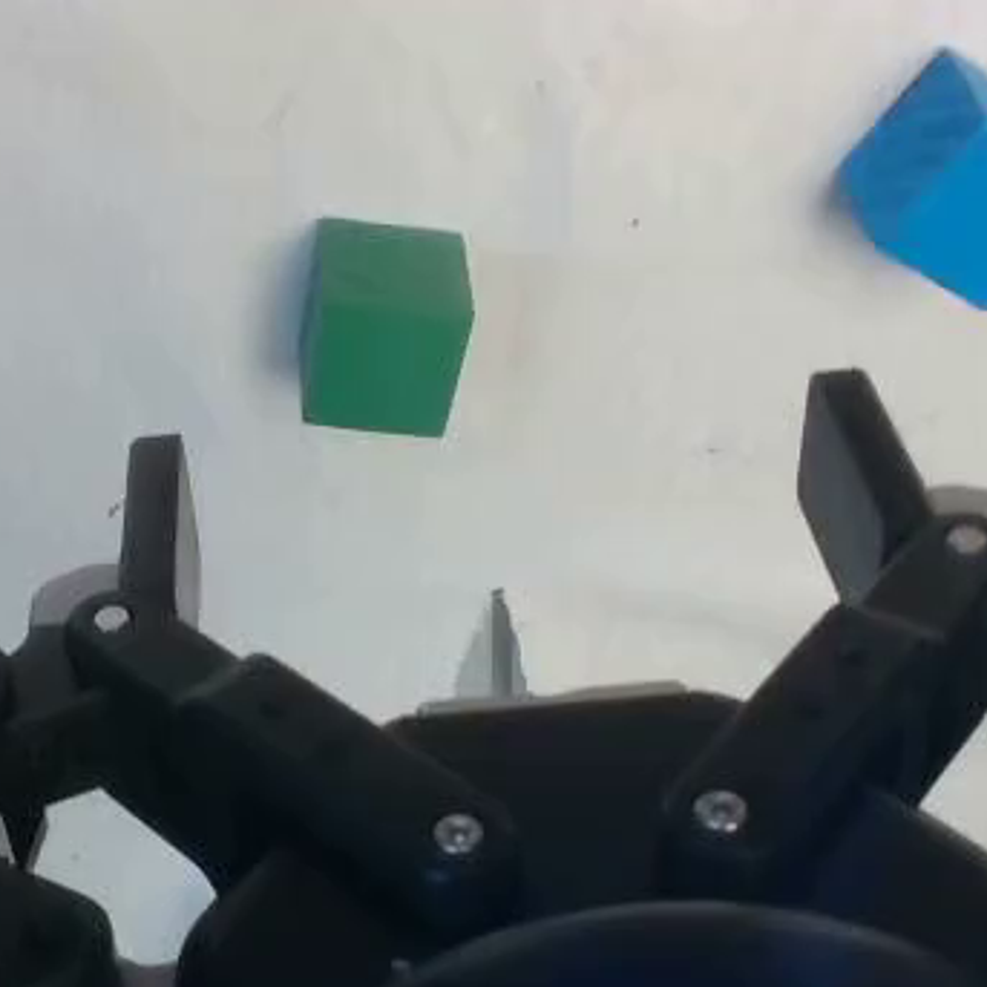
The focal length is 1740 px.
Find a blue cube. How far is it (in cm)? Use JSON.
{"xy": [971, 171], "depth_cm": 52.2}
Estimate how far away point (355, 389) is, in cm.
57.5
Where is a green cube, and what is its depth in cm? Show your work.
Position in the image: (389, 323)
Opposite edges: (374, 430), (399, 227)
Size in the image = √((399 − 374)² + (430 − 227)²) = 205 px
True size ≈ 6.7 cm
Distance from the camera = focal length × true size / size in the image = 1740 × 6.7 / 205 = 56.9 cm
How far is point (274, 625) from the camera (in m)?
0.716
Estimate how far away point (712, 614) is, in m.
0.714
